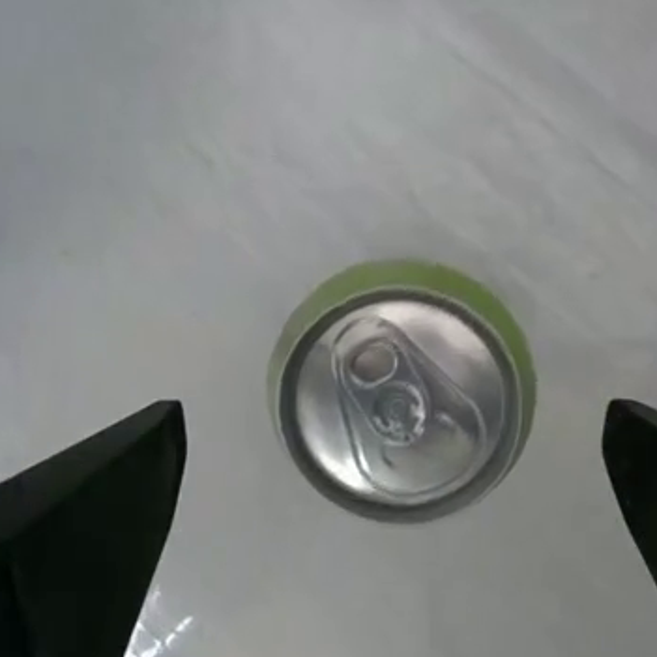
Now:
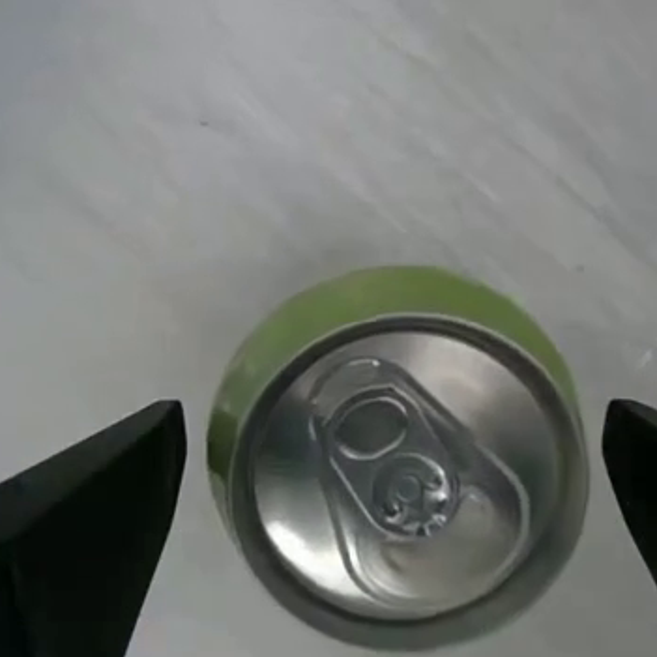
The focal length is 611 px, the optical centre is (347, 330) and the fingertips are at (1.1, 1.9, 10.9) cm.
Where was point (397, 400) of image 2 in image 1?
[391, 346]
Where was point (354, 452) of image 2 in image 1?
[361, 380]
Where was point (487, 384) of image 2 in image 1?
[457, 341]
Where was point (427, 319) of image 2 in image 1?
[417, 291]
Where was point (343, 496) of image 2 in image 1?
[354, 411]
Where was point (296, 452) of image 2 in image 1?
[323, 380]
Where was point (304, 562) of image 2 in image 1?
[328, 459]
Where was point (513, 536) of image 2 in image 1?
[474, 449]
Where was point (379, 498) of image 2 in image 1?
[378, 414]
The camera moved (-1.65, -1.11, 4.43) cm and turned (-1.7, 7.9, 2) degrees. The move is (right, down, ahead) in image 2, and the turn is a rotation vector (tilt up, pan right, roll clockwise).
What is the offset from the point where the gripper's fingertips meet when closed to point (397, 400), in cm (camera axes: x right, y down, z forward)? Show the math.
Match in image 1: (391, 346)
Lens distortion: small
With the camera's turn undone = (391, 346) rotated by (1.7, -7.9, -2) degrees = (307, 328)
Parallax in x = 307 − 397 = -90 px
Pixels from centre = 307 − 347 = -40 px
Depth = (focal length × move right − pixels from centre × move ahead) / parallax = (611 × (-1.65) − (-40) × 4.43) / (-90) = (-1008.15 − (-177.2)) / (-90) = -830.95 / (-90) = 9.2 cm
Right of the camera = (x − centre x) × depth / focal length = (397 − 347) × 9.2 / 611 = 0.8 cm
Down from the camera = (y − centre y) × depth / focal length = (400 − 330) × 9.2 / 611 = 1.1 cm
Offset = (right, down, depth) − fingertips = (0.8, 1.1, 9.2) − (1.1, 1.9, 10.9) = (-0.3, -0.8, -1.7) cm
Would closing now pinch that exact spot? maybe
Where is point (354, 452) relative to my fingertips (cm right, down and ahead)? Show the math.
Match in image 1: (361, 380)
Lens distortion: small
With the camera's turn undone = (361, 380) rotated by (1.7, -7.9, -2) degrees = (278, 363)
Parallax in y = 363 − 452 = -89 px
Pixels from centre = 363 − 330 = 33 px
Depth = (focal length × move down − pixels from centre × move ahead) / parallax = (611 × (-1.11) − 33 × 4.43) / (-89) = (-678.21 − 146.19) / (-89) = -824.4 / (-89) = 9.3 cm
Right of the camera = (x − centre x) × depth / focal length = (354 − 347) × 9.3 / 611 = 0.1 cm
Down from the camera = (y − centre y) × depth / focal length = (452 − 330) × 9.3 / 611 = 1.9 cm
Offset = (right, down, depth) − fingertips = (0.1, 1.9, 9.3) − (1.1, 1.9, 10.9) = (-1.0, 0.0, -1.6) cm
Would closing now pinch that exact spot? yes
